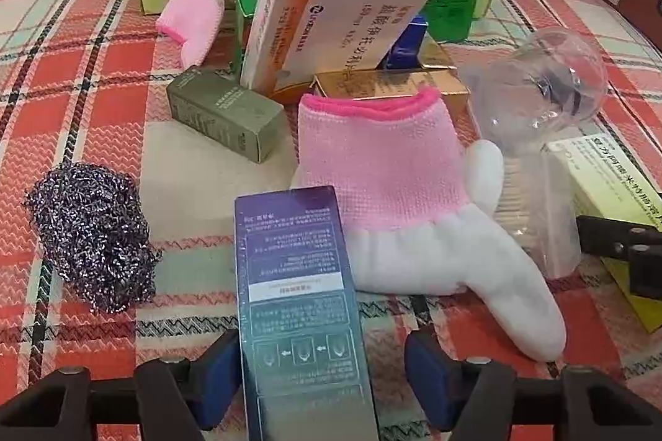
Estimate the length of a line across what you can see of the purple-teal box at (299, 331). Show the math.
Actual size ≈ 3.7 cm
Endpoints: (239, 339), (359, 324)
Size in pixels = sqrt((359 - 239)^2 + (339 - 324)^2) = 121 px
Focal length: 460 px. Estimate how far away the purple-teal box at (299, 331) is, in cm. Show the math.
Distance = focal length * actual size / size in pixels = 460 * 3.7 / 121 = 14.1 cm
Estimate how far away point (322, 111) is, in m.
0.17
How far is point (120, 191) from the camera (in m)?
0.16
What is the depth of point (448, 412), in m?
0.10
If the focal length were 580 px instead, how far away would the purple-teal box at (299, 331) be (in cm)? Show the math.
Distance = focal length * actual size / size in pixels = 580 * 3.7 / 121 = 17.7 cm
